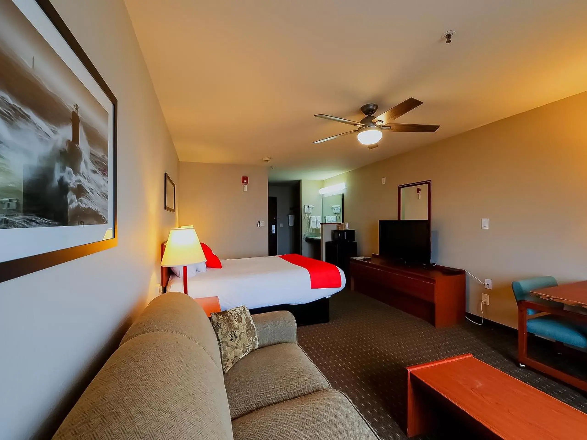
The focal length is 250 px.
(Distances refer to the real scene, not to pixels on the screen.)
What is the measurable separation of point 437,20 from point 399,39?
0.21 m

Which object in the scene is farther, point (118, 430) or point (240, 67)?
point (240, 67)

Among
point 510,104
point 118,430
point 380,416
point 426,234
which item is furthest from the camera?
point 426,234

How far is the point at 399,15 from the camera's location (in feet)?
4.43

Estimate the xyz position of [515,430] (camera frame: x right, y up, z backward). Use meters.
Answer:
(0.95, -0.90, -1.07)

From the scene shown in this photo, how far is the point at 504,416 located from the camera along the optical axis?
3.76ft

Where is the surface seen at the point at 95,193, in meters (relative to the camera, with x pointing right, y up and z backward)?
(-0.72, 0.10, -0.90)

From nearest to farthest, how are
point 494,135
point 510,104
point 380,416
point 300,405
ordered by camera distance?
point 300,405
point 380,416
point 510,104
point 494,135

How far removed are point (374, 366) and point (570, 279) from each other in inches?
79.9

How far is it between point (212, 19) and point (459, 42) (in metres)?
1.49

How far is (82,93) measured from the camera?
2.65 ft

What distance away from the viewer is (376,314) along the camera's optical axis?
11.2 feet

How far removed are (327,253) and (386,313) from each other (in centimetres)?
225

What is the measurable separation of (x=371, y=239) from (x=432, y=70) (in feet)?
11.4

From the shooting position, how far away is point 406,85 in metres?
2.04

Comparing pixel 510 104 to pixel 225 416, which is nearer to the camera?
pixel 225 416

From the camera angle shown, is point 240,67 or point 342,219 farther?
point 342,219

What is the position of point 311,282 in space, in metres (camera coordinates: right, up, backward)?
(0.20, -0.70, -2.79)

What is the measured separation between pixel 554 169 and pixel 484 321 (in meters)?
1.83

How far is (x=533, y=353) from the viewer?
234 cm

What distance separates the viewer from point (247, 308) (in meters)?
2.49

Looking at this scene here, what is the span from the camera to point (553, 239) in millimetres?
2457

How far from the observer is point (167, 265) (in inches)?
75.4
